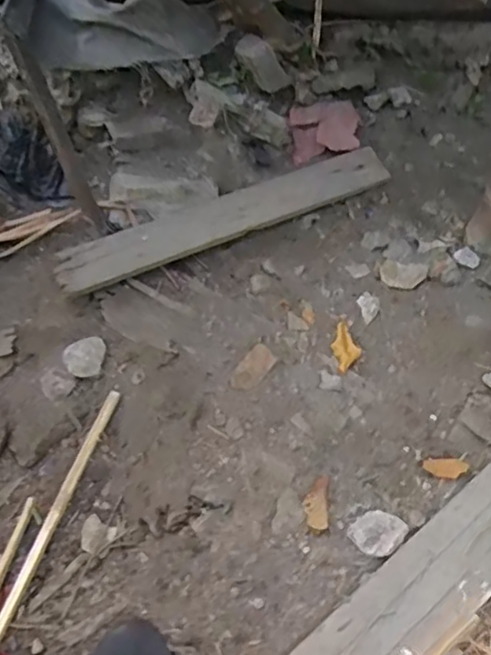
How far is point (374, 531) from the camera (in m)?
0.764
